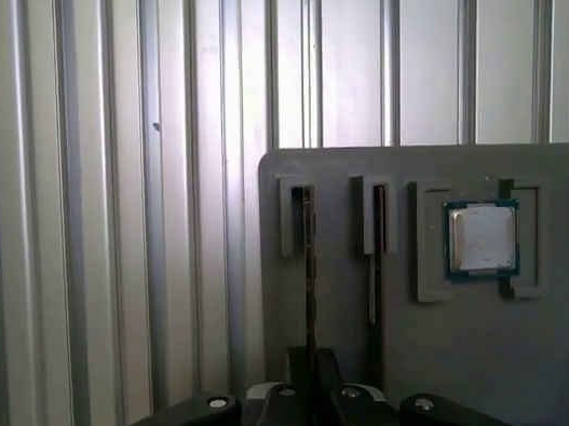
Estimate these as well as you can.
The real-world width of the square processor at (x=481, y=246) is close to 1.3 in.
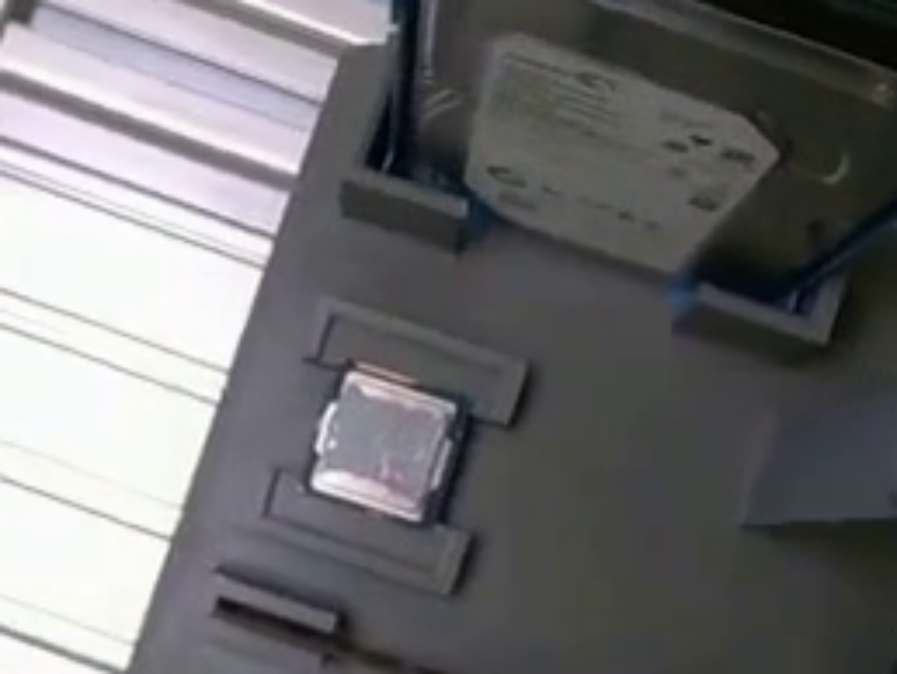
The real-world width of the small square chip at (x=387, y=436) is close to 1.4 in.
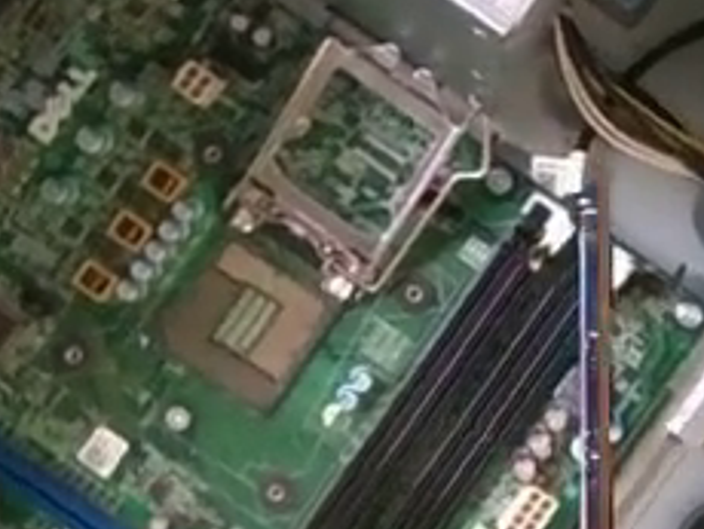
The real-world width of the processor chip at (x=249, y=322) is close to 1.6 in.
